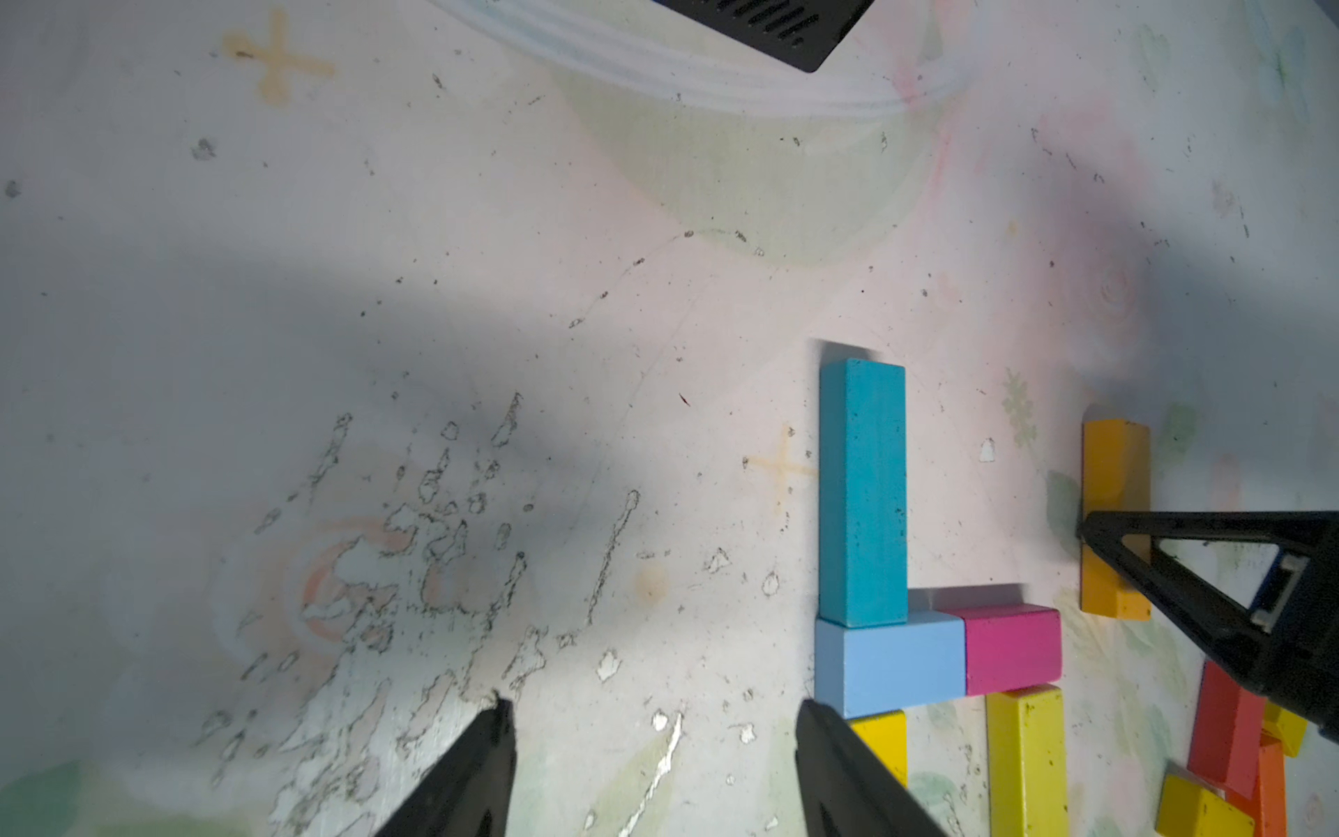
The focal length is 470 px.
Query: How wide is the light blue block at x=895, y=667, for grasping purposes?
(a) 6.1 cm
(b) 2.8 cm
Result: (b) 2.8 cm
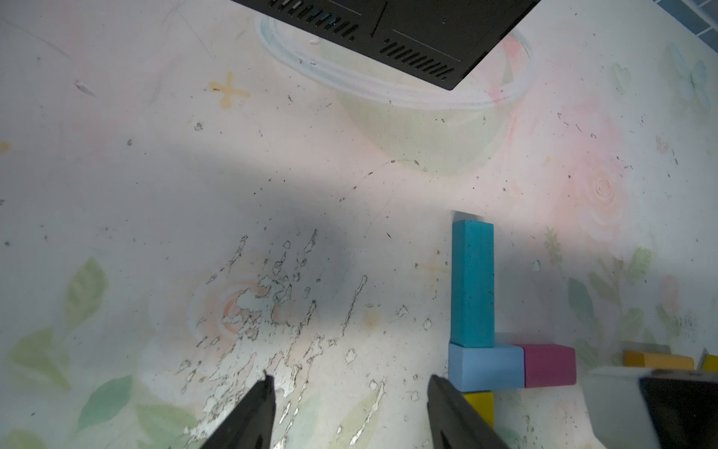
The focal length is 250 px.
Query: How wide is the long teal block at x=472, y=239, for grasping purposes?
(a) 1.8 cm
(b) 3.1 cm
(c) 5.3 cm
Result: (b) 3.1 cm
